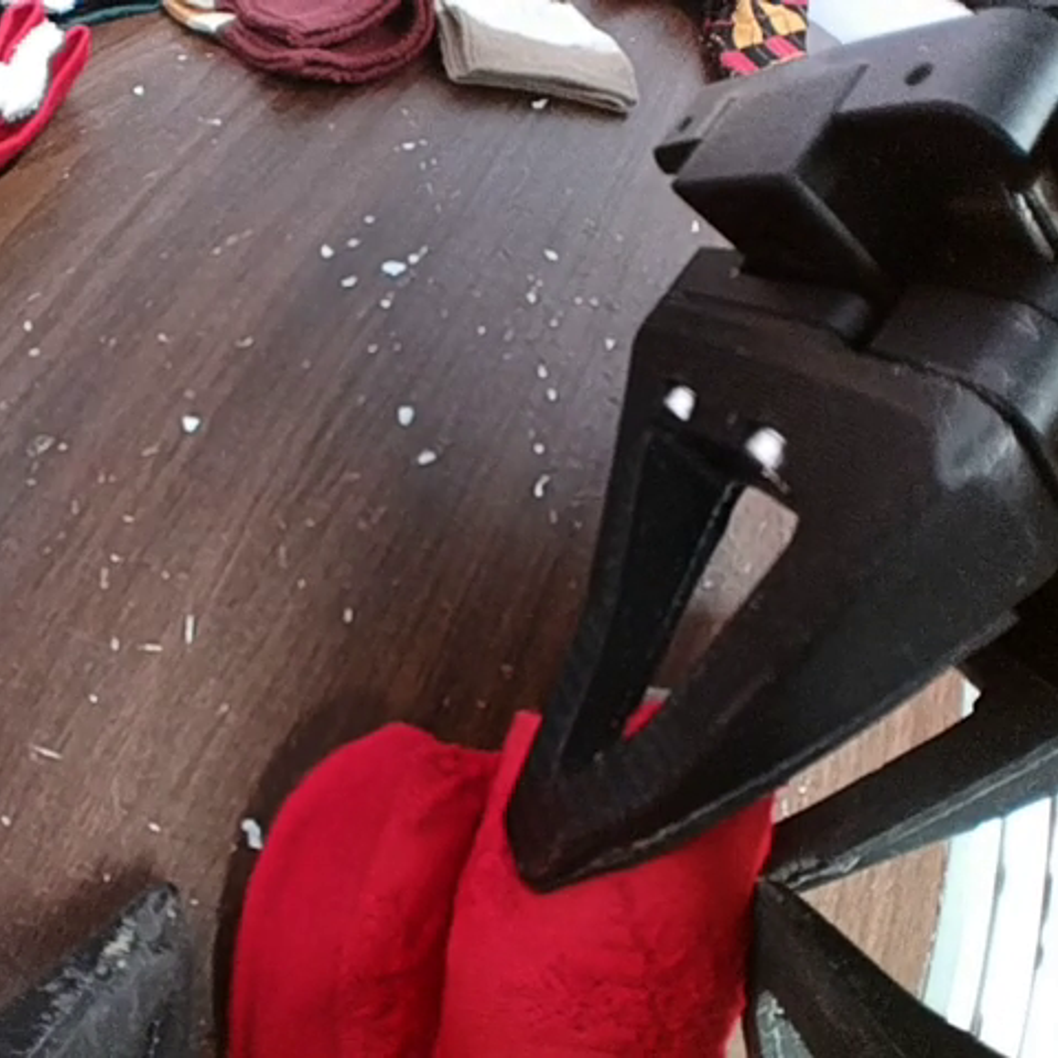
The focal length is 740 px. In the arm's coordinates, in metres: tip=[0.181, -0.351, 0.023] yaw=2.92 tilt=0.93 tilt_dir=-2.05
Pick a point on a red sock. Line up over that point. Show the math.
Red sock: pixel (395, 937)
Spot straight below the gripper: (462, 929)
Gap right in the image: about -0.010 m
Gap up in the image: about -0.001 m
Image right, in the arm's axes = (cos(yaw), sin(yaw)) = (cos(2.92), sin(2.92)) = (-0.976, 0.220)
Image up, in the arm's axes = (-sin(yaw), cos(yaw)) = (-0.220, -0.976)
Move = gap right * image right + gap up * image up = -0.010 * (-0.976, 0.220) + (-0.001) * (-0.220, -0.976) = (0.010, -0.001) m
Target = tip + move = (0.181, -0.351) + (0.010, -0.001) = (0.191, -0.352) m
Distance to move = sqrt(0.010^2 + (-0.001)^2) = 0.010 m
Lined up before the move (within 0.02 m)? 0.010 < 0.02, so yes
